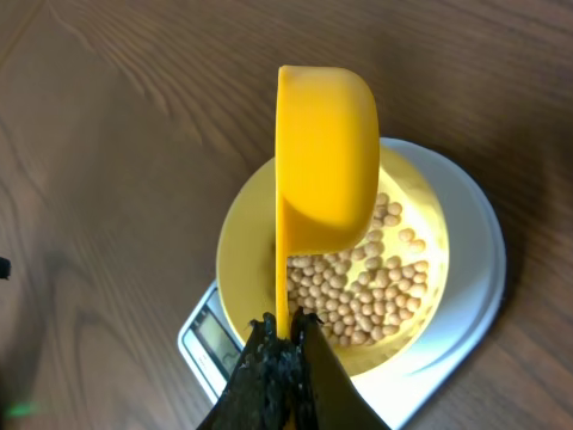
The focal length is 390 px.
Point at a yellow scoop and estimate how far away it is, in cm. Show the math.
Pixel: (327, 124)
Edge pixels: (276, 201), (374, 201)
Span in the image = 374 - 276 = 98 px
Physical span ≈ 2.7 cm
Depth = focal length * physical span / span in the image = 390 * 2.7 / 98 = 10.7 cm
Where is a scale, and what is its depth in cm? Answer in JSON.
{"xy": [395, 387], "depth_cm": 20.5}
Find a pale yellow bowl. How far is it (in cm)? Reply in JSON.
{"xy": [247, 237], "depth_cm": 22.6}
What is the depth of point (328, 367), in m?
0.070
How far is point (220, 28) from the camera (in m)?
0.411
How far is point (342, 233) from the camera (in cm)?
10.3
